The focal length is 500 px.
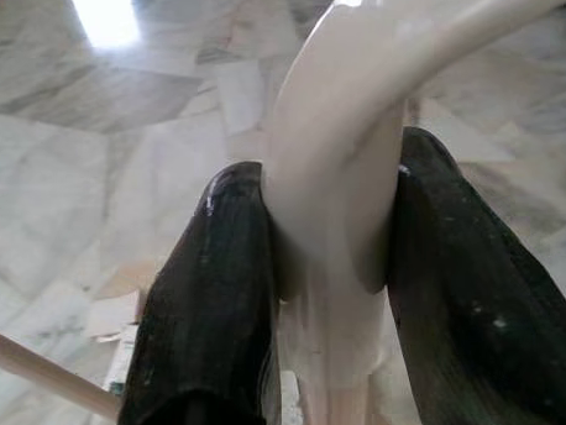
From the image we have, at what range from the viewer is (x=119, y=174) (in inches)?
45.25

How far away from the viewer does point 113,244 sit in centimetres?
100.8

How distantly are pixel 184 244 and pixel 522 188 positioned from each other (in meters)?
1.058

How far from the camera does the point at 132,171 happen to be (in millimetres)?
1155

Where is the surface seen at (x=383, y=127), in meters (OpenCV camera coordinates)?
(0.013, -0.011, 0.062)

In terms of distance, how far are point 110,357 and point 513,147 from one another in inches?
36.03

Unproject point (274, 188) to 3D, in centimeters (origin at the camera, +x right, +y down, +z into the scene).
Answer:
(-0.1, -0.4, 7.1)

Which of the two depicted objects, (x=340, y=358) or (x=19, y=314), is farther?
(x=19, y=314)

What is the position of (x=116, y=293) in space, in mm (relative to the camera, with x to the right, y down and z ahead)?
(-309, 149, 926)

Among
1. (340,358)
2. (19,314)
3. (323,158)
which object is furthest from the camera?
(19,314)

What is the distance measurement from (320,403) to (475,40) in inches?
3.39

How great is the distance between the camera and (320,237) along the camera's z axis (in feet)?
0.239

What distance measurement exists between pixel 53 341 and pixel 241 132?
0.617 meters

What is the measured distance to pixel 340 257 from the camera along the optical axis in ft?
0.250

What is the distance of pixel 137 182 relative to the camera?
112.6 centimetres

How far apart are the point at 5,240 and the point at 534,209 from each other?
3.526 ft

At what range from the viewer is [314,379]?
0.110m

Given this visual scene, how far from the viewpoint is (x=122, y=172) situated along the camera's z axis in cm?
115.5

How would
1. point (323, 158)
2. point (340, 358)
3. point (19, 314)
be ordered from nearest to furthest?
point (323, 158) → point (340, 358) → point (19, 314)

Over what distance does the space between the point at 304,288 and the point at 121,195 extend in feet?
3.545

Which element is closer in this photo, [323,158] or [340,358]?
[323,158]

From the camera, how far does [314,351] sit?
0.100 m
